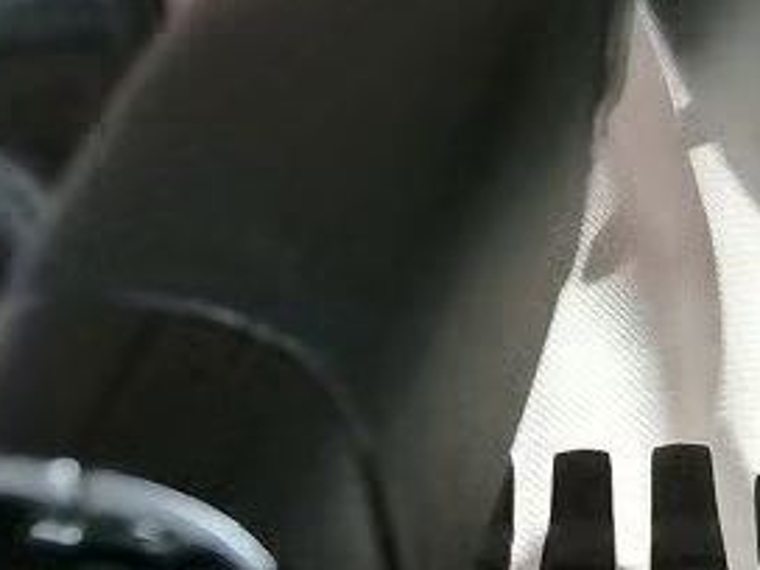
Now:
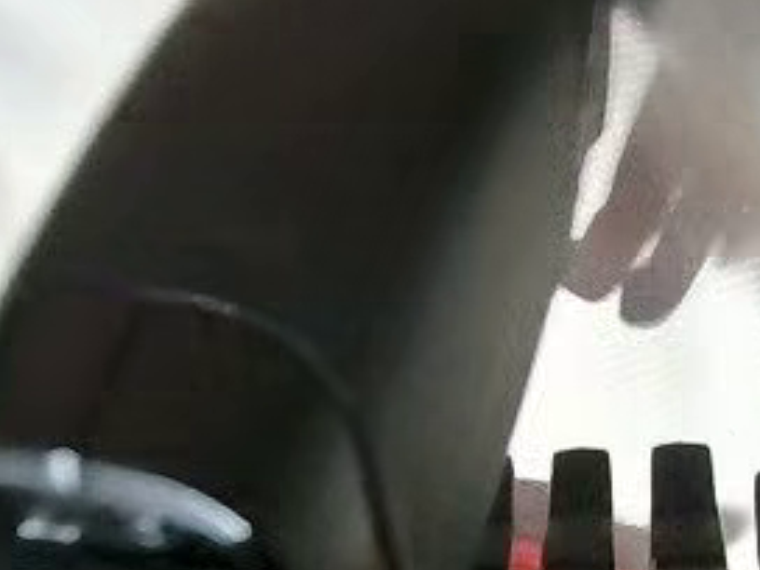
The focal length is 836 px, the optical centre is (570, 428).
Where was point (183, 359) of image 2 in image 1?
on the gripper
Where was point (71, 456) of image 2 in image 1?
on the gripper
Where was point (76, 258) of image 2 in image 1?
on the gripper
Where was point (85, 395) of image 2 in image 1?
on the gripper
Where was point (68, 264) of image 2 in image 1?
on the gripper
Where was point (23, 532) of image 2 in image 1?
on the gripper
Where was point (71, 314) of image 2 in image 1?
on the gripper
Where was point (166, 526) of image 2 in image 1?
on the gripper
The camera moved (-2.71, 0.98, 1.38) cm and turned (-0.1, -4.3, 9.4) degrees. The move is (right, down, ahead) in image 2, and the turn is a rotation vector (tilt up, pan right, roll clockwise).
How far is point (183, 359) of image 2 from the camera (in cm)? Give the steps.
Match in image 1: it moves with the camera, so can't triangulate
Estimated depth ≈ 5.1 cm
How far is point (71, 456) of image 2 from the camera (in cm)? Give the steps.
Match in image 1: it moves with the camera, so can't triangulate
Estimated depth ≈ 4.9 cm
